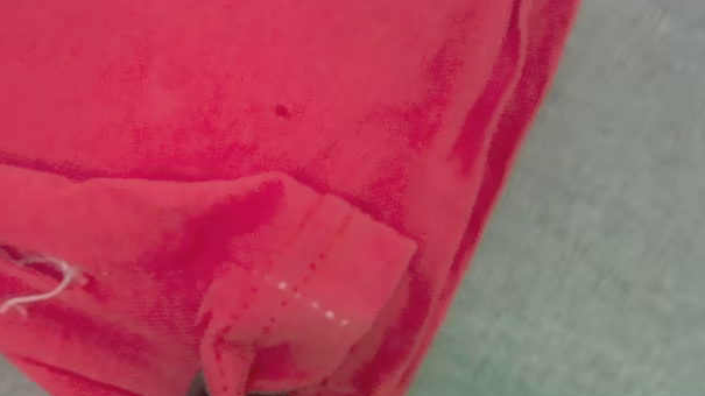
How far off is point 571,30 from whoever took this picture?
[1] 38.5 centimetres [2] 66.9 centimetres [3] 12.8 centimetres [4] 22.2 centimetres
[3] 12.8 centimetres
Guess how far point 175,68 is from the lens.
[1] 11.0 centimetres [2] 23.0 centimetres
[1] 11.0 centimetres
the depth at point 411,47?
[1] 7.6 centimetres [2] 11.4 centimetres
[2] 11.4 centimetres
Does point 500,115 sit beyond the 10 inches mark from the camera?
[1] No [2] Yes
[1] No
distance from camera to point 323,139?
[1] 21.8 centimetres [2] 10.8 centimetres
[2] 10.8 centimetres
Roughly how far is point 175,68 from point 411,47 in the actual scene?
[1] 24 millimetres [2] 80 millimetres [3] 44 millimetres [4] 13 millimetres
[3] 44 millimetres
